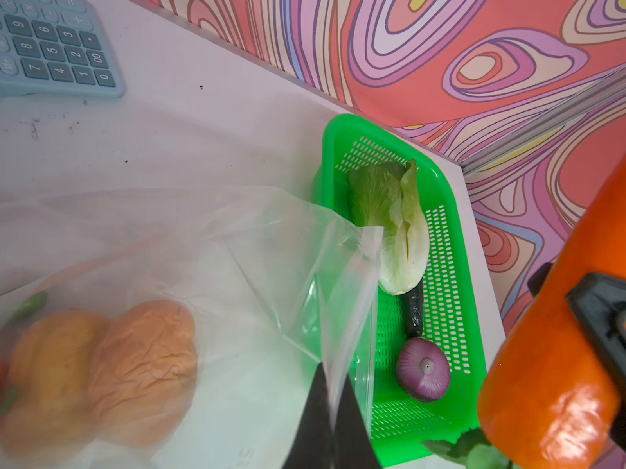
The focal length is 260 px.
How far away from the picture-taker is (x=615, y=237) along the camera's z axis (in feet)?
0.311

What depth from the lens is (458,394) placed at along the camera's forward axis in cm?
34.7

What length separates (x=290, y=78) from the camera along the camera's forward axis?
0.487 m

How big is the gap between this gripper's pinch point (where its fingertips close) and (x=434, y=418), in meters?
0.318

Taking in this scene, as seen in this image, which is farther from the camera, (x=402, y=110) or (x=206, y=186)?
(x=402, y=110)

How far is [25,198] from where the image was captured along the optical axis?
0.796 ft

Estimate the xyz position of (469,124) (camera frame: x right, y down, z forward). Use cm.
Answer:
(38.4, -25.4, 61.7)

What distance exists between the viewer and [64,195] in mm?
256

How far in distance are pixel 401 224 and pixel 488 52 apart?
15.23 inches

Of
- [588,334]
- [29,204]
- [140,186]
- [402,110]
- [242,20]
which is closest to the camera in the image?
[588,334]

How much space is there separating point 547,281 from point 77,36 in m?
0.443

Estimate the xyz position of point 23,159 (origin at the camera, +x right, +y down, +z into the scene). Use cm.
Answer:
(-25.7, -6.3, 25.0)

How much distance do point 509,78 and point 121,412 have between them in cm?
74.8

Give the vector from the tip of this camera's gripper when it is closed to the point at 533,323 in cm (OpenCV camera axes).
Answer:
(8.9, -1.4, 1.2)

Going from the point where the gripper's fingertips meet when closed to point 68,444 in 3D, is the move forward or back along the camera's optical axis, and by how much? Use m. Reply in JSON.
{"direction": "forward", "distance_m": 0.092}

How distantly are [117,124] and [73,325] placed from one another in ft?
0.655

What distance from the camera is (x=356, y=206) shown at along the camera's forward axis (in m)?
0.403

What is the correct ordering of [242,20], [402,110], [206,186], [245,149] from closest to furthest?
[206,186] → [245,149] → [242,20] → [402,110]

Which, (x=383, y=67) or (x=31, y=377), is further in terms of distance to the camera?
(x=383, y=67)

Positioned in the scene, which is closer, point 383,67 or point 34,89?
point 34,89

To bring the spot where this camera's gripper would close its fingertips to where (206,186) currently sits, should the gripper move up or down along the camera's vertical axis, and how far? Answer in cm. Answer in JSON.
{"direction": "up", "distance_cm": 10.4}

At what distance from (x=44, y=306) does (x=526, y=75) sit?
79.5 centimetres

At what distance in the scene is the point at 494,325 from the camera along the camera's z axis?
56.0 centimetres

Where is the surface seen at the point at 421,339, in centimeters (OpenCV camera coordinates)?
(16.0, 14.3, 37.7)

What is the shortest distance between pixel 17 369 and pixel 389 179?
0.377 metres

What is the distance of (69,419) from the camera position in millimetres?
185

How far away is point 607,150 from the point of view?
50.6 centimetres
